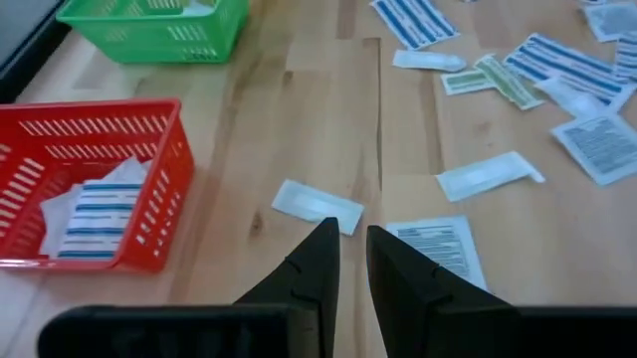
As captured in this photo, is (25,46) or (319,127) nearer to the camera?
(319,127)

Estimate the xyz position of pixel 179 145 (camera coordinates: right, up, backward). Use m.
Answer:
(-0.095, 0.024, -0.216)

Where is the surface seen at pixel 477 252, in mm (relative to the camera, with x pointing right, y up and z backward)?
(93, -42, -192)

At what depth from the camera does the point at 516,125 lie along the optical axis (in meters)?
0.236

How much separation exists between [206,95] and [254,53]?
66mm

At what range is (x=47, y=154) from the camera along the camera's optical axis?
9.88 inches

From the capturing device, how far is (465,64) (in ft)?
0.900

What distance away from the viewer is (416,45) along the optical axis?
294mm

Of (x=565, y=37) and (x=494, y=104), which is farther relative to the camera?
(x=565, y=37)

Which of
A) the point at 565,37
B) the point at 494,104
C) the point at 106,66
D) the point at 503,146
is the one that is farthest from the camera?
the point at 106,66

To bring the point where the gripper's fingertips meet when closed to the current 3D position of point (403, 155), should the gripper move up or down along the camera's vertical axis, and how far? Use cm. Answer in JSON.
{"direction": "up", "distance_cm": 3.8}

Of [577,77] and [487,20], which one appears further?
[487,20]

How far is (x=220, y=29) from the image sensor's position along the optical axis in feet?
0.921

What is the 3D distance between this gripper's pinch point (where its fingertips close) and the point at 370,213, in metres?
0.106

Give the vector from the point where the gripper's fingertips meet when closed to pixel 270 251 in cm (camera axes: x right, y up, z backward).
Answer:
(-4.3, -2.5, -9.7)

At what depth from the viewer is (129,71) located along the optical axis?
0.322m

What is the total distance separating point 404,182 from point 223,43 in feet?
0.681

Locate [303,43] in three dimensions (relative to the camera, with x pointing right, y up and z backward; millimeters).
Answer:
(-18, 135, -314)

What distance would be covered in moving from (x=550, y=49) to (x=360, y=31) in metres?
0.166

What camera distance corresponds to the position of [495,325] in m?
0.040

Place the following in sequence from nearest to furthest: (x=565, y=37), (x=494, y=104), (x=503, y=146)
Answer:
(x=503, y=146) → (x=494, y=104) → (x=565, y=37)

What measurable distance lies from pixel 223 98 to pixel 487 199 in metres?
0.226

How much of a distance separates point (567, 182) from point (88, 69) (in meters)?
0.438

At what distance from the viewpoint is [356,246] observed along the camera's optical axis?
0.202 m

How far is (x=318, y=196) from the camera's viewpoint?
22.4 centimetres

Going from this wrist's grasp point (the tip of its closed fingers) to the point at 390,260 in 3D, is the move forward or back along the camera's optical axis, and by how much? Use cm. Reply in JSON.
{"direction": "back", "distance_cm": 3.1}

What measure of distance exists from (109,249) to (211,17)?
0.194m
